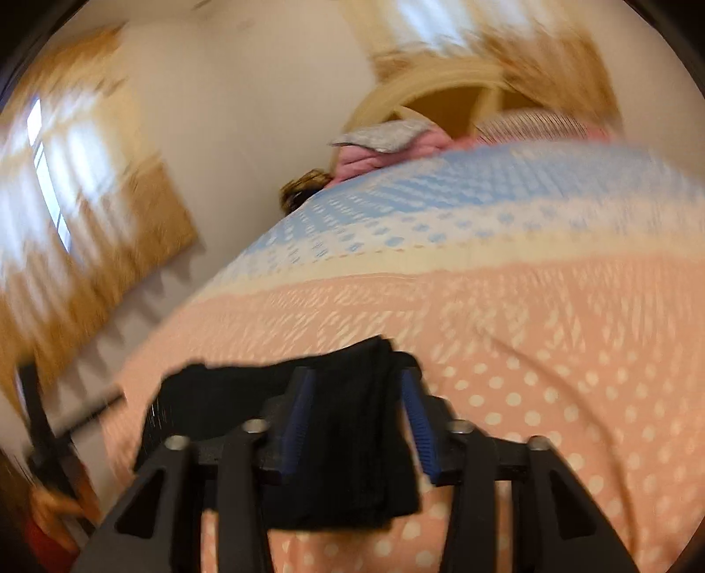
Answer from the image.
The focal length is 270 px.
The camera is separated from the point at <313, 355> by 23.1 centimeters.
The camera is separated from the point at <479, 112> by 116.4 centimeters.
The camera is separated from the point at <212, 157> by 139.9 centimeters.
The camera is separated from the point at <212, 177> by 142.0 centimeters.
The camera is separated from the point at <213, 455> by 6.4 centimeters.
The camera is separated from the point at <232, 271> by 57.0 centimeters.
